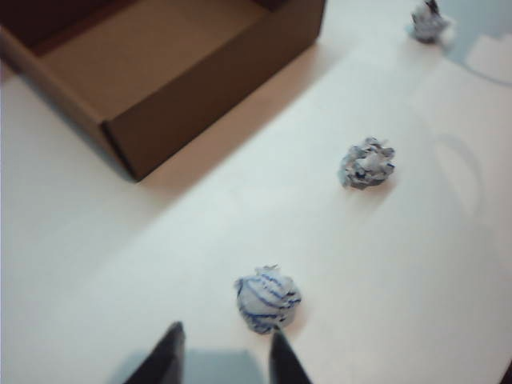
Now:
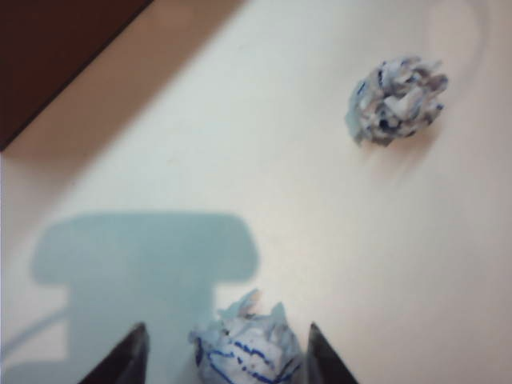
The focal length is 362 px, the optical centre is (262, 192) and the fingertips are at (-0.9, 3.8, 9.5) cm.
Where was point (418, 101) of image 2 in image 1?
[375, 160]
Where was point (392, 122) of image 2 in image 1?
[361, 172]
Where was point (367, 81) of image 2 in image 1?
[348, 151]
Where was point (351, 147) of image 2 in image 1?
[340, 190]
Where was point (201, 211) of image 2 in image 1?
[246, 218]
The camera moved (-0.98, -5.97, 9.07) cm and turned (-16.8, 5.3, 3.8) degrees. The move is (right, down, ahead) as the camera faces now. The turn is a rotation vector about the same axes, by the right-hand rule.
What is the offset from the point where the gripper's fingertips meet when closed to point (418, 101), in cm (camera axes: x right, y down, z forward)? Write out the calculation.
Match in image 1: (375, 160)
Lens distortion: small
Without the rotation = (375, 160) rotated by (16.8, -5.3, -3.8) degrees = (340, 42)
Parallax in x = 340 - 418 = -78 px
Pixels from centre = 340 - 262 = 78 px
Depth = (focal length * move right - pixels from centre * move ahead) / parallax = (362 * (-0.98) - 78 * 9.07) / (-78) = (-354.76 - 707.46) / (-78) = -1062.22 / (-78) = 13.6 cm
Right of the camera = (x - centre x) * depth / focal length = (418 - 262) * 13.6 / 362 = 5.9 cm
Down from the camera = (y - centre y) * depth / focal length = (101 - 192) * 13.6 / 362 = -3.4 cm
From the fingertips = (right, down, depth) - fingertips = (5.9, -3.4, 13.6) - (-0.9, 3.8, 9.5) = (6.8, -7.2, 4.1) cm
Between the fingers? no
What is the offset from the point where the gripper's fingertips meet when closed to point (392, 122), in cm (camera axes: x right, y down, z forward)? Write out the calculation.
Match in image 1: (361, 172)
Lens distortion: small
Without the rotation = (361, 172) rotated by (16.8, -5.3, -3.8) degrees = (325, 56)
Parallax in x = 325 - 392 = -67 px
Pixels from centre = 325 - 262 = 63 px
Depth = (focal length * move right - pixels from centre * move ahead) / parallax = (362 * (-0.98) - 63 * 9.07) / (-67) = (-354.76 - 571.41) / (-67) = -926.17 / (-67) = 13.8 cm
Right of the camera = (x - centre x) * depth / focal length = (392 - 262) * 13.8 / 362 = 5.0 cm
Down from the camera = (y - centre y) * depth / focal length = (122 - 192) * 13.8 / 362 = -2.7 cm
From the fingertips = (right, down, depth) - fingertips = (5.0, -2.7, 13.8) - (-0.9, 3.8, 9.5) = (5.9, -6.5, 4.3) cm
Between the fingers? no
